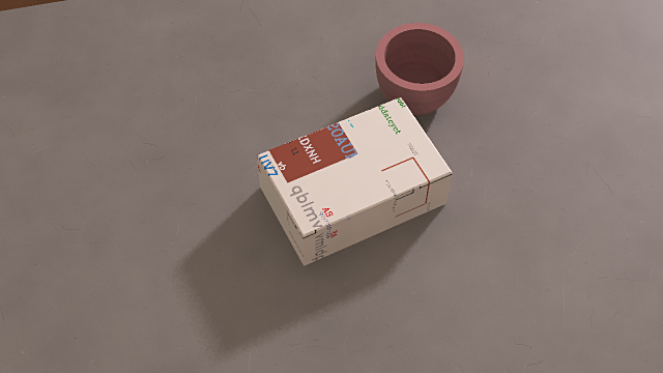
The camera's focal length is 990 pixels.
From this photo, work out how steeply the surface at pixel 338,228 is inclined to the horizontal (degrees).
90
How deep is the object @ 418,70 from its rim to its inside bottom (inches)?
1.2
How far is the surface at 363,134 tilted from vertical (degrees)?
90
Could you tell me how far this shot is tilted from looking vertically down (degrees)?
33
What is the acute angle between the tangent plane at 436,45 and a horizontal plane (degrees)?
86
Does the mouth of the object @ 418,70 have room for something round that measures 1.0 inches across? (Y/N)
Y.
